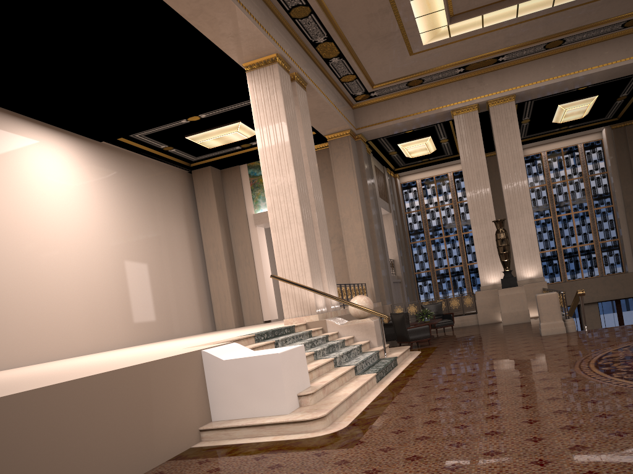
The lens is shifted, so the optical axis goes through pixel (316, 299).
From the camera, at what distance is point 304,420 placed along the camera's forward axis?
17.9ft

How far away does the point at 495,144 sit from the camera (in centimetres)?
1573

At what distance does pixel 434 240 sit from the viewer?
77.3 feet

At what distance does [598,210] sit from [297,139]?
15.4 meters

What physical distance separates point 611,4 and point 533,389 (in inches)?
463

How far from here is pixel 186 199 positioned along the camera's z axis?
1782 centimetres

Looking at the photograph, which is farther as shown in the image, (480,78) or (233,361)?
(480,78)

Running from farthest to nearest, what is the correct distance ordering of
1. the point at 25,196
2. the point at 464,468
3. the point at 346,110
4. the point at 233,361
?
the point at 346,110 → the point at 25,196 → the point at 233,361 → the point at 464,468

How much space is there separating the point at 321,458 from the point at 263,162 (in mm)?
7825

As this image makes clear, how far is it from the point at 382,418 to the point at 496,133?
1262cm

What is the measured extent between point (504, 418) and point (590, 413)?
2.28 feet

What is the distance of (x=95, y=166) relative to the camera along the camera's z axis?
1381 centimetres

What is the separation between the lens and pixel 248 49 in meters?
10.5

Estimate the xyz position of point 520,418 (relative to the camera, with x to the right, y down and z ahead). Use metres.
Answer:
(1.78, 1.04, 4.75)

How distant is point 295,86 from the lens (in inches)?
467

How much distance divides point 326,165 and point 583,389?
13156mm

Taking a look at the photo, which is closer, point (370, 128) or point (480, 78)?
point (480, 78)

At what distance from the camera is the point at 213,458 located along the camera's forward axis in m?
5.01

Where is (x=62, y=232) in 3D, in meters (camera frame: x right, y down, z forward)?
(-5.78, -1.51, 12.38)

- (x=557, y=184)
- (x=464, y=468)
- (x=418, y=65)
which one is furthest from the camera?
(x=557, y=184)

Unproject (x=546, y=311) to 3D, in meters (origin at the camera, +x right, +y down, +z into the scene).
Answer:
(4.45, 0.23, 10.56)

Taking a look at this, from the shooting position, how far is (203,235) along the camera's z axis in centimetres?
1798
